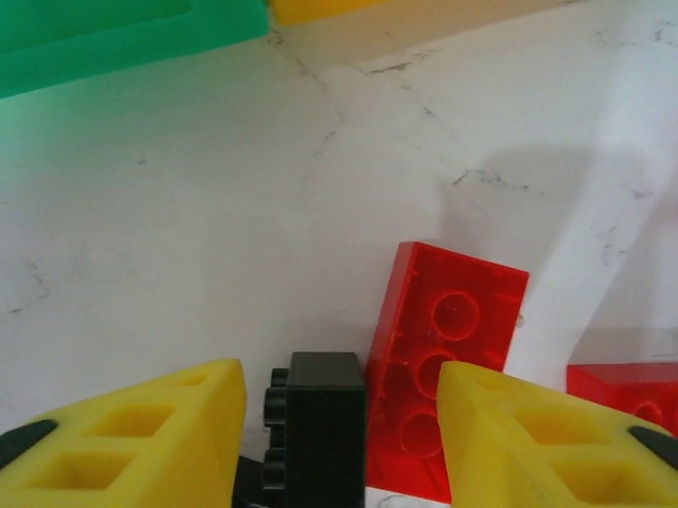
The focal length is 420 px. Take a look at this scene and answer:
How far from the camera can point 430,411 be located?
0.108m

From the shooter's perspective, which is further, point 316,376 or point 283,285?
point 283,285

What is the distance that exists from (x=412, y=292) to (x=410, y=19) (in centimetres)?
8.4

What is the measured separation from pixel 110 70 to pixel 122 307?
0.065 m

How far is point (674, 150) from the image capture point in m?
0.133

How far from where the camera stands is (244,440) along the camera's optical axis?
0.411ft

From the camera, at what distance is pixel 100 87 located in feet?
0.393

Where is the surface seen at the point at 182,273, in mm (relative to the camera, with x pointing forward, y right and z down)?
(123, -46, 6)

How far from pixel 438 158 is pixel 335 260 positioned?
0.045m

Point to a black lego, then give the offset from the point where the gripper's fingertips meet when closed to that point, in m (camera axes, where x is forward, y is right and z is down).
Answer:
(319, 418), offset (-0.001, -0.005, 0.008)

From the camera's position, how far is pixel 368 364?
0.409ft

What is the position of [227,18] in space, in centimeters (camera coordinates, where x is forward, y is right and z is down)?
(9.0, -2.4, -5.1)

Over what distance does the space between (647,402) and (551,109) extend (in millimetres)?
89

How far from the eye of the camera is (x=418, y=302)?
107 mm

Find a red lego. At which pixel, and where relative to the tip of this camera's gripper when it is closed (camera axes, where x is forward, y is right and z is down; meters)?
(475, 346), offset (0.013, 0.035, -0.005)

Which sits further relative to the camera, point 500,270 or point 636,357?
point 636,357

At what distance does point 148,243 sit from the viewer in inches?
4.79

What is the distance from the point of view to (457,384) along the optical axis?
0.082 metres

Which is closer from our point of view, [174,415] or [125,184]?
[174,415]
